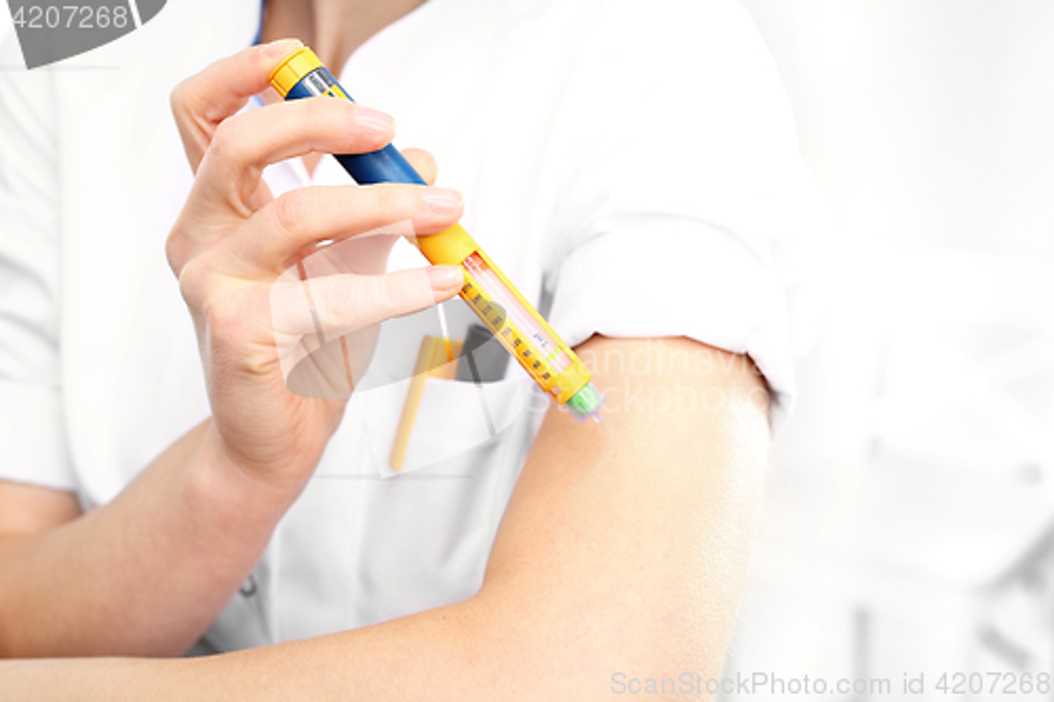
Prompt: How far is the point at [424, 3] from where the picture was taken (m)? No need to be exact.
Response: approximately 0.43 metres

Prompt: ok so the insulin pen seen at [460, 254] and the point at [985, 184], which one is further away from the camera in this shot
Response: the point at [985, 184]

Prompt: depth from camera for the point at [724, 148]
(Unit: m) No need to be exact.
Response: approximately 0.35 metres

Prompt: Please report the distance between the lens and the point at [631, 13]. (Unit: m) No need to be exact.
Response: approximately 0.38 metres

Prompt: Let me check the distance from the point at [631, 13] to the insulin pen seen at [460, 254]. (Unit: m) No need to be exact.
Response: approximately 0.15 metres

